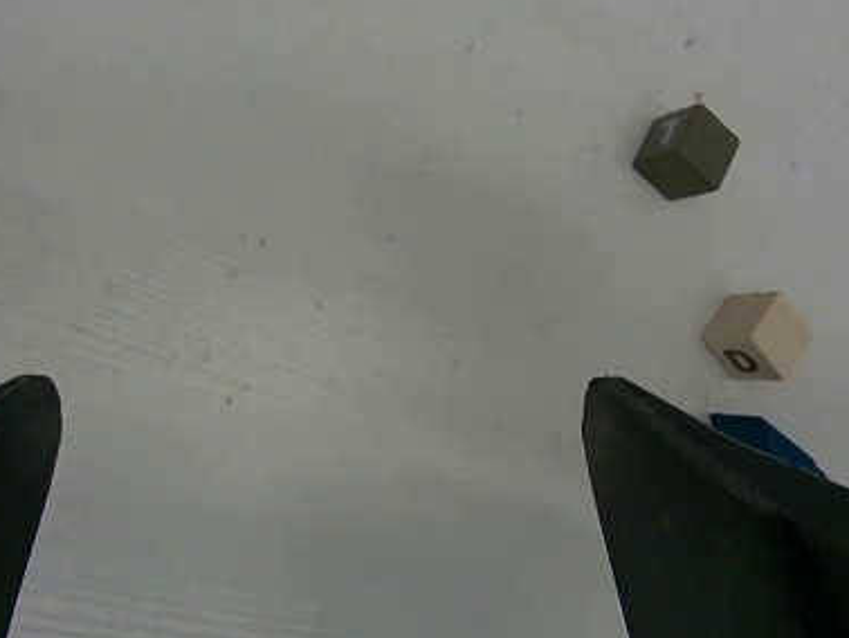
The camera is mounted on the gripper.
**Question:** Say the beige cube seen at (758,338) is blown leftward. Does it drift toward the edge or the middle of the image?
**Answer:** the middle

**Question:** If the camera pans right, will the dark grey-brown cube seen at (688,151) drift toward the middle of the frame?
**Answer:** yes

